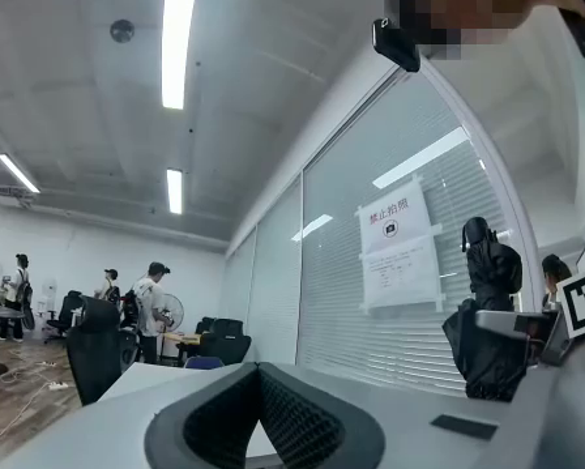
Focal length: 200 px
### Range to the point at (338,271), in millimetres? Tell me briefly.
991 mm, roughly.

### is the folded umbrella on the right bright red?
No, it's black.

### Find the distance between the point at (385,244) and the camera. Give it in millimetres. Tell me briefly.
Estimated at 766 mm.

### From this vantage point, how far off is the point at (116,264), in millimetres? Tell me briefly.
The depth is 3155 mm.

### Which is nearest the camera out of the point at (246,171) and the table at (136,376)? Tell me briefly.
It looks like the table at (136,376) is nearer.

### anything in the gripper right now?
No, there's nothing visible between the dark jaws.

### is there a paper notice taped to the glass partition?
Yes, a white notice is taped to the glass.

